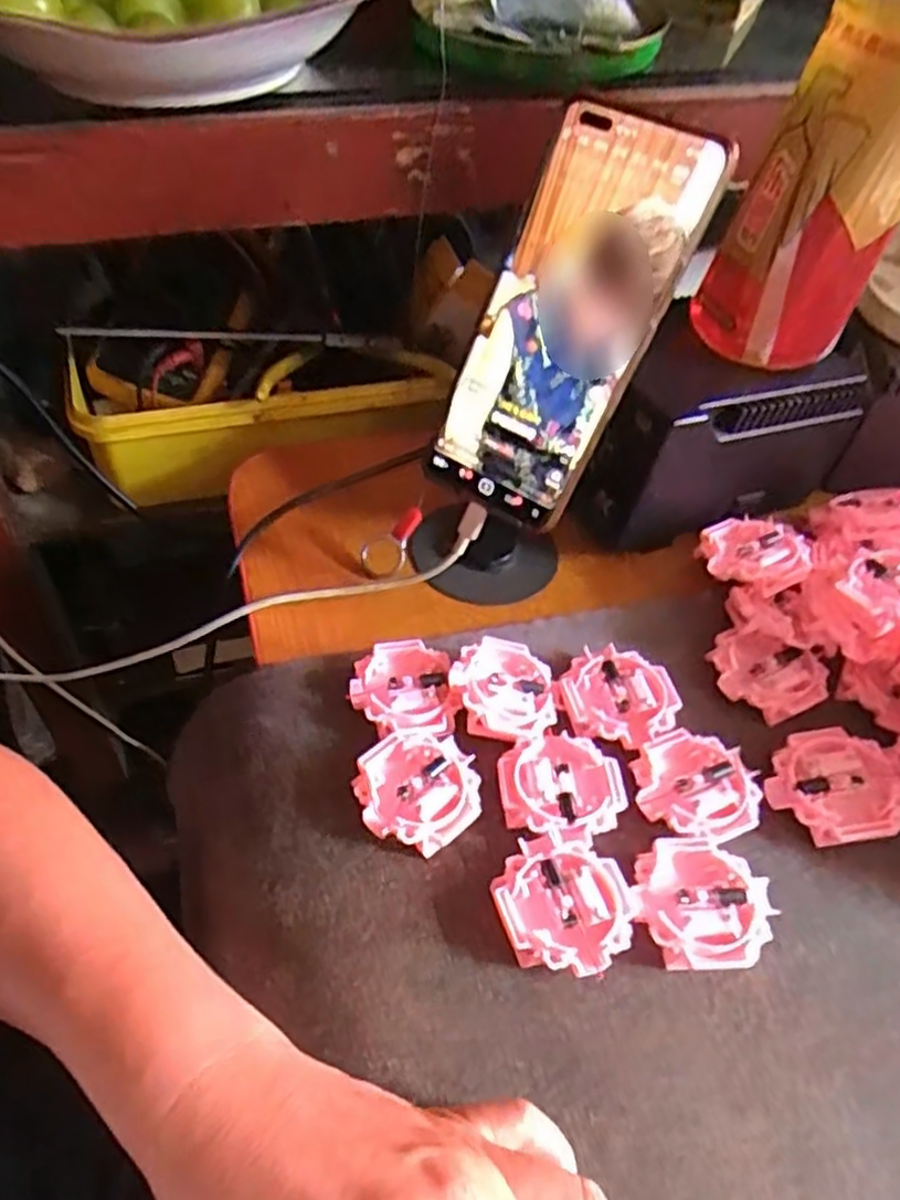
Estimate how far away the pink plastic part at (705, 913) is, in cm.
31.0
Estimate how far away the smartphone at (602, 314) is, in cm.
34.6
